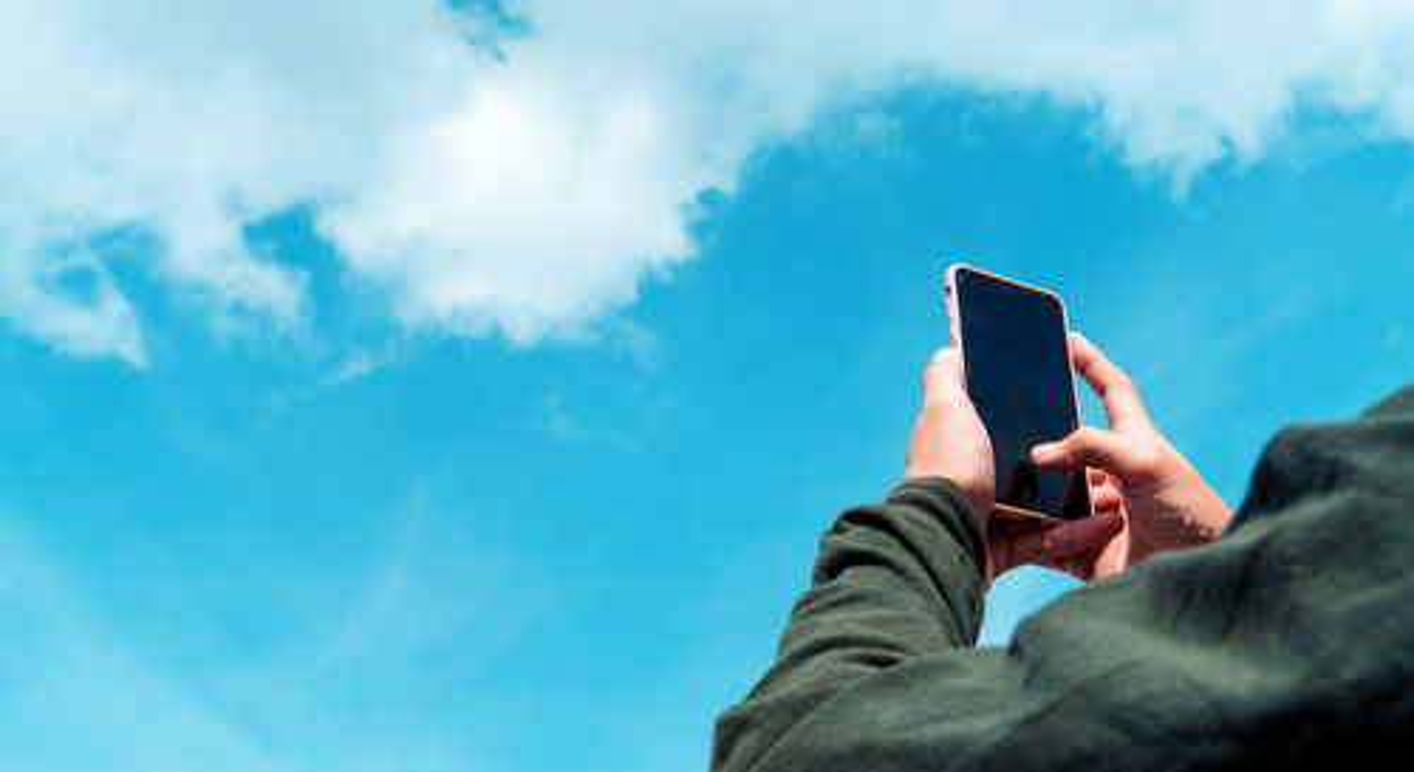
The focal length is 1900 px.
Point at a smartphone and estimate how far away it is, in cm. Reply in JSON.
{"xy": [1019, 388], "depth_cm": 111.0}
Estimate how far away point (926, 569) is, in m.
0.797
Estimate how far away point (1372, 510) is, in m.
0.582
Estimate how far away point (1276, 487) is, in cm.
60.7
